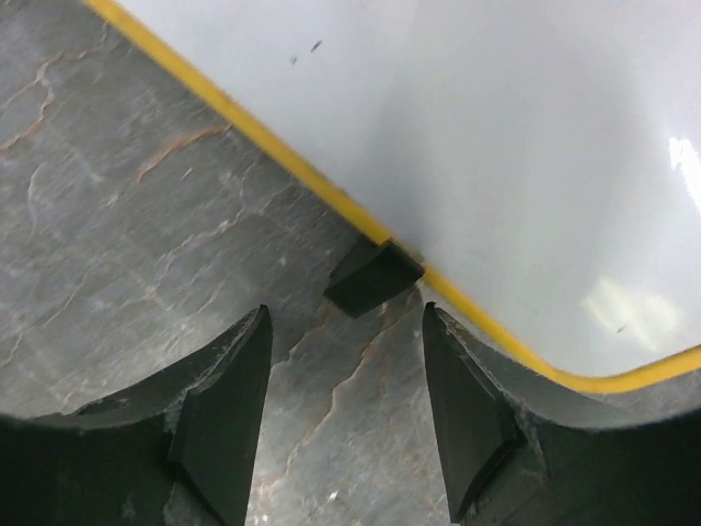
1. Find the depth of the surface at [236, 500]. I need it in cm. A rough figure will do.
10 centimetres
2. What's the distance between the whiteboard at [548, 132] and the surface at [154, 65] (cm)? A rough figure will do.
12 centimetres
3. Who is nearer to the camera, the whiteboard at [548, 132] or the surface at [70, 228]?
the whiteboard at [548, 132]
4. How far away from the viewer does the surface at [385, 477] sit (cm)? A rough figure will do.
17 centimetres
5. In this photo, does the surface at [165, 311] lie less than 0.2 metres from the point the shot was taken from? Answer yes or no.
yes
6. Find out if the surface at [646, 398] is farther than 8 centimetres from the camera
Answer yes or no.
yes
